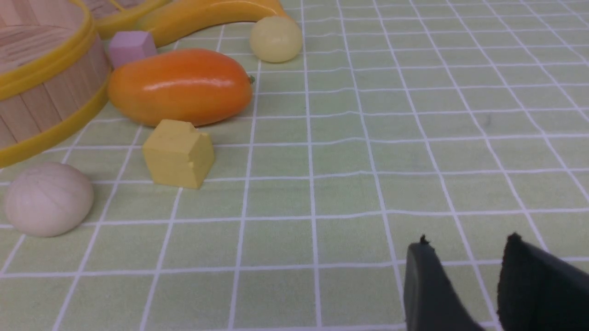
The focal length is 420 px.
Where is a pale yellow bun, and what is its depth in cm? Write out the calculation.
Position in the image: (276, 38)
Opposite edges: (249, 38), (302, 38)
Span in pixels = 302 - 249 = 53 px
True span ≈ 5.5 cm
Distance from the camera = focal length × true span / span in pixels = 420 × 5.5 / 53 = 43.6 cm
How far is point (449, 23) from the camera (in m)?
0.503
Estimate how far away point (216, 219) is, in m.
0.288
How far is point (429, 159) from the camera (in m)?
0.327
